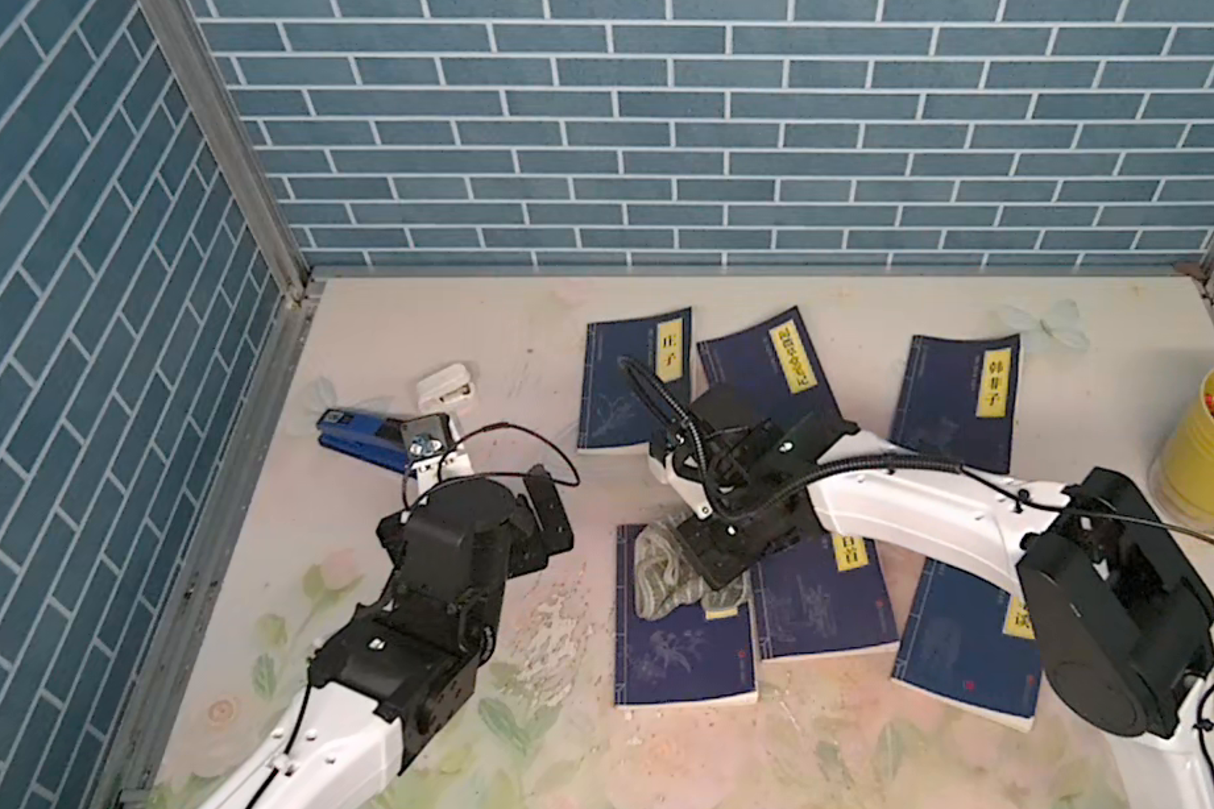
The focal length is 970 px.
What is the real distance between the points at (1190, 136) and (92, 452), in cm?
118.3
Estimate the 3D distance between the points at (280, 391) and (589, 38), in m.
0.544
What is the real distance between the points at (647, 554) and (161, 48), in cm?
70.9
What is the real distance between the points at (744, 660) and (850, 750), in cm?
12.1
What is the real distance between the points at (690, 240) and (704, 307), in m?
0.104
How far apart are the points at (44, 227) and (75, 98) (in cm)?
12.8
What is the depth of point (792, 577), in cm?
95.5
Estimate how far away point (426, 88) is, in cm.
106.5
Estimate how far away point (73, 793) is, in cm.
85.2
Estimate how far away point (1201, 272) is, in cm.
126.4
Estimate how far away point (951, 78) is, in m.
1.054
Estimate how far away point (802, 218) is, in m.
1.210
